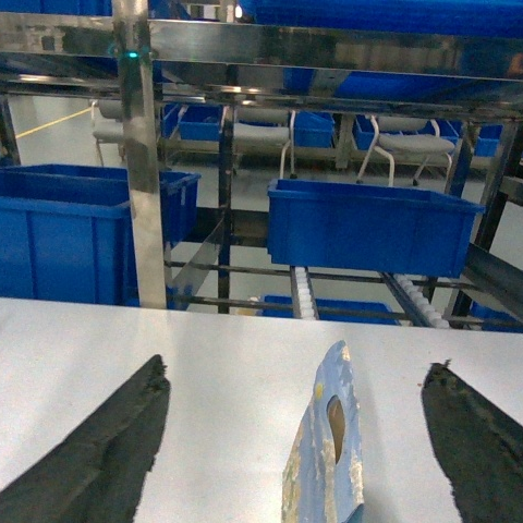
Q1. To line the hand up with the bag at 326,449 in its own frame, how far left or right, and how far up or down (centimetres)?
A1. 3.2 centimetres right; 15.8 centimetres down.

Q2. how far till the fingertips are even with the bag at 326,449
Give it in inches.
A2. Roughly 4.0 inches.

